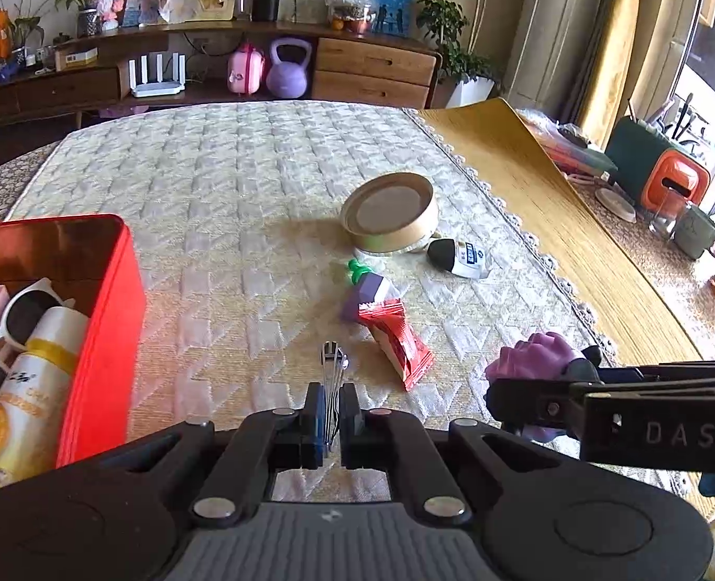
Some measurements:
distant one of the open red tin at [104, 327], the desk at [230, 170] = the desk
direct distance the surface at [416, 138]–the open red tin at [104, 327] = 47 centimeters
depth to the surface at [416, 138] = 52 centimeters
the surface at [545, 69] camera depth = 141 centimeters
